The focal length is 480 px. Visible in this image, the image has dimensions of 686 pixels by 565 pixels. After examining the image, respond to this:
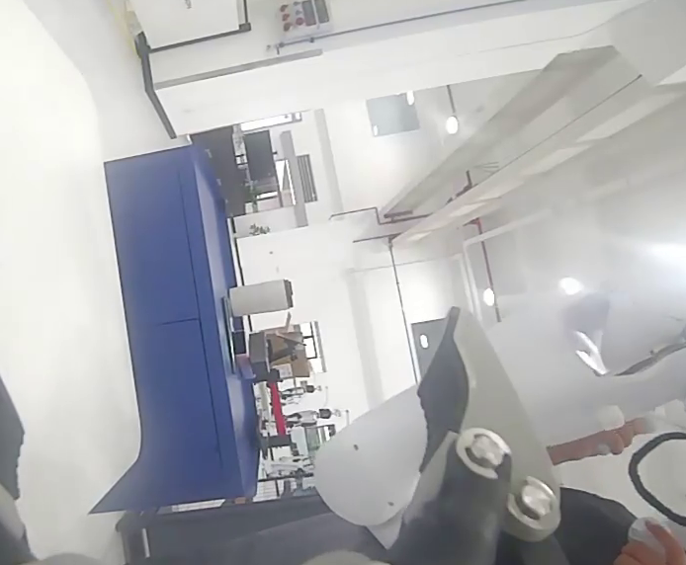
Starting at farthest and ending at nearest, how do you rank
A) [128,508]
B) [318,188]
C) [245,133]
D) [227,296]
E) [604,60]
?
[318,188]
[245,133]
[604,60]
[227,296]
[128,508]

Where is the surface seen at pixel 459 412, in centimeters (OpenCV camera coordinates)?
(2.2, 2.6, 10.1)

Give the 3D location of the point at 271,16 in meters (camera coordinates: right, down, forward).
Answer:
(-0.650, -2.519, 4.448)

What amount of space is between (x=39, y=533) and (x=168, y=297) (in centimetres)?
47.3

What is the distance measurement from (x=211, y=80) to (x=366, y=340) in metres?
4.657

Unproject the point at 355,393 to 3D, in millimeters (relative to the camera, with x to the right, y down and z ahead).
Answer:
(185, 1718, 7598)

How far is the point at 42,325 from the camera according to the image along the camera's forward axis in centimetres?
41.0

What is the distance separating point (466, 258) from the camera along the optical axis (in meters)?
7.902

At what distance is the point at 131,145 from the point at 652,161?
15.680ft

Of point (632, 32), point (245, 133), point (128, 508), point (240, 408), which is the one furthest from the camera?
point (245, 133)

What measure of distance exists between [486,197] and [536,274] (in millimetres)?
1223

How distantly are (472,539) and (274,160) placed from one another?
7.024 metres

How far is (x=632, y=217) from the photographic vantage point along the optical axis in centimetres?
534.5

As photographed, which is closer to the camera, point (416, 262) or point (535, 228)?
point (535, 228)

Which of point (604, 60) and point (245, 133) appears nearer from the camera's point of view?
point (604, 60)

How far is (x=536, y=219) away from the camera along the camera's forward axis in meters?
6.589

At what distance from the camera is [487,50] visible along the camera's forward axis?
15.823 feet

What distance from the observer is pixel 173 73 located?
4.274 m

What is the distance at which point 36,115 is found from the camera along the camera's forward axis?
0.471 meters

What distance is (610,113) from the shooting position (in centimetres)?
509.6

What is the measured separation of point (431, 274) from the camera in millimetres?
8006

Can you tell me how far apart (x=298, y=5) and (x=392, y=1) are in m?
0.860

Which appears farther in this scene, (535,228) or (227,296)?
(535,228)
